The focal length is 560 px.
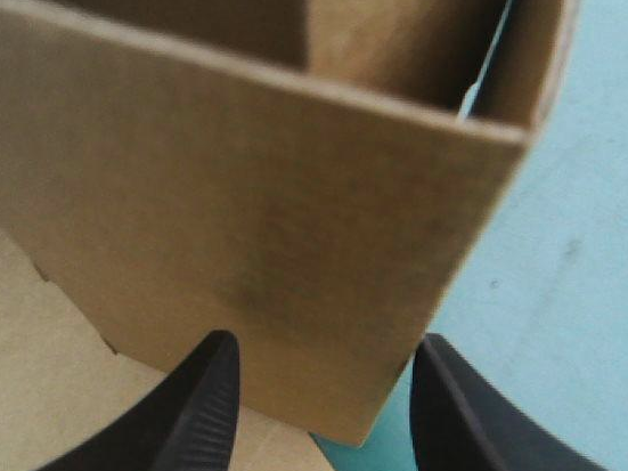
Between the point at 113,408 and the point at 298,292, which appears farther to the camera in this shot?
the point at 113,408

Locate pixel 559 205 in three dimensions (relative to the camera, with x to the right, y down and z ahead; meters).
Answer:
(0.109, -0.013, 0.251)

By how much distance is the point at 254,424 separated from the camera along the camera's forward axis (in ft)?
0.73

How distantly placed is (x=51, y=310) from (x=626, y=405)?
0.24 meters

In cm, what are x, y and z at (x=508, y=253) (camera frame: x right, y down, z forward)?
(8.5, 0.8, 24.5)

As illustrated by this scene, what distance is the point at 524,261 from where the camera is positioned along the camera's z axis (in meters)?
0.24

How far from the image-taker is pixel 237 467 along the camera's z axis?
21.8cm

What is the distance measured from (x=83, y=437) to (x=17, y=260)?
0.282ft

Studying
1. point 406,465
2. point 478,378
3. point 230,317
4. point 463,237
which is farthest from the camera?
point 406,465

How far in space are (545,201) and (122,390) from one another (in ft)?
0.65

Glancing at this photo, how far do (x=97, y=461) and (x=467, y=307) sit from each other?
0.621 feet

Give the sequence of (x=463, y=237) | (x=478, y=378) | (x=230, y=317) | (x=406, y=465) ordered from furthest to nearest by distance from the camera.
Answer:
1. (x=406, y=465)
2. (x=230, y=317)
3. (x=478, y=378)
4. (x=463, y=237)

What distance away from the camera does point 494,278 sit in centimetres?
24.2

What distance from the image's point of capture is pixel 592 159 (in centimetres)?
25.8

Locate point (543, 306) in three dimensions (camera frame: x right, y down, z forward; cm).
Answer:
(9.6, 2.9, 23.6)

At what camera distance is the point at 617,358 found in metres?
0.23

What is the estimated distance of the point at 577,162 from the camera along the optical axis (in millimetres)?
258

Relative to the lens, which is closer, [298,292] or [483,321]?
[298,292]

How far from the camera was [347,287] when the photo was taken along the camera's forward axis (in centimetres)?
9.7

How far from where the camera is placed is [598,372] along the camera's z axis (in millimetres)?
226

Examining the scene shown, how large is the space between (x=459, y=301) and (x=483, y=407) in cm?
15.4

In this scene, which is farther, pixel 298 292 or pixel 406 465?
pixel 406 465

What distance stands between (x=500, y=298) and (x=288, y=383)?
0.12m
